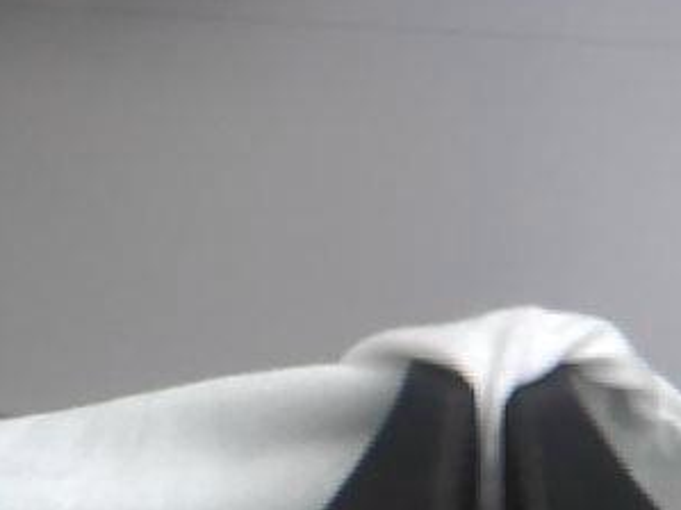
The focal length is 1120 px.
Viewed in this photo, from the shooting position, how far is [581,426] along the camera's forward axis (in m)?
0.100

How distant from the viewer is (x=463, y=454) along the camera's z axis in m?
0.099

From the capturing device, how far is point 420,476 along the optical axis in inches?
3.67

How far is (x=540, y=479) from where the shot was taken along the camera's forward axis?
92mm

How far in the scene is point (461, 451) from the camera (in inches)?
3.90
